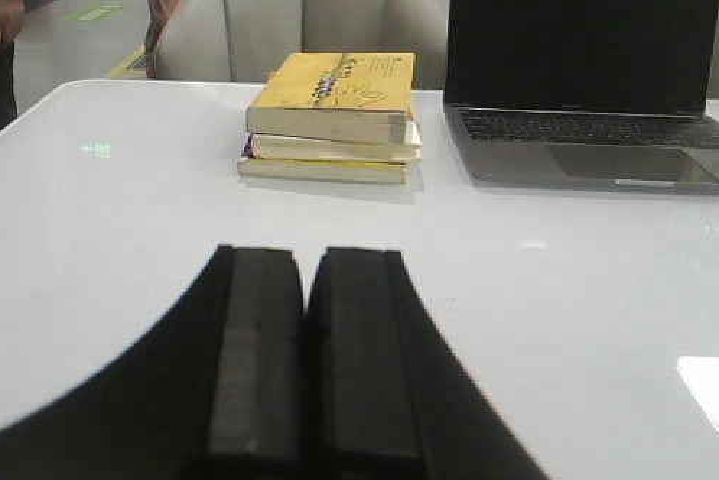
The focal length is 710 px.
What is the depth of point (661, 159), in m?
0.690
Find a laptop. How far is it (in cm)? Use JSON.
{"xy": [582, 26], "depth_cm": 80.7}
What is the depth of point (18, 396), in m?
0.380
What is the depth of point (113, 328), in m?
0.437
